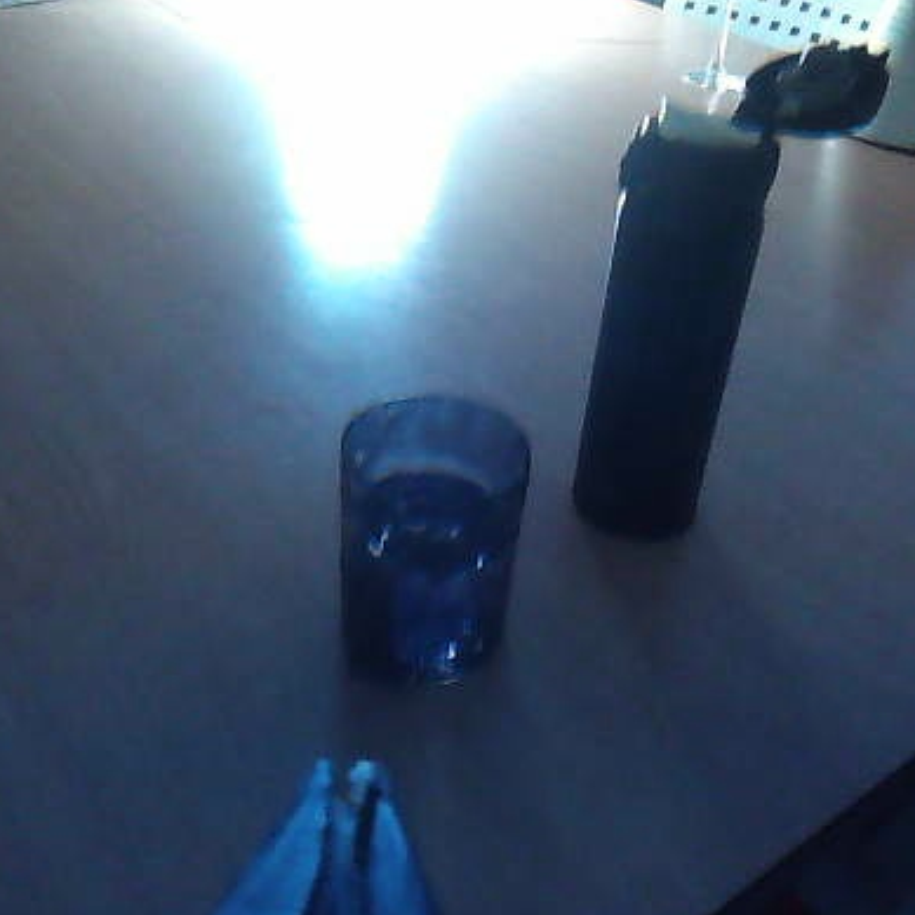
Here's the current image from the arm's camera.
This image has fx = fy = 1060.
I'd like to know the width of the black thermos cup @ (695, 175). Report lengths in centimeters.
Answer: 6.2 centimeters
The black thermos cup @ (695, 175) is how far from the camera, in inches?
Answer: 17.8 inches
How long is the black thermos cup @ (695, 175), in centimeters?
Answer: 21.2 centimeters
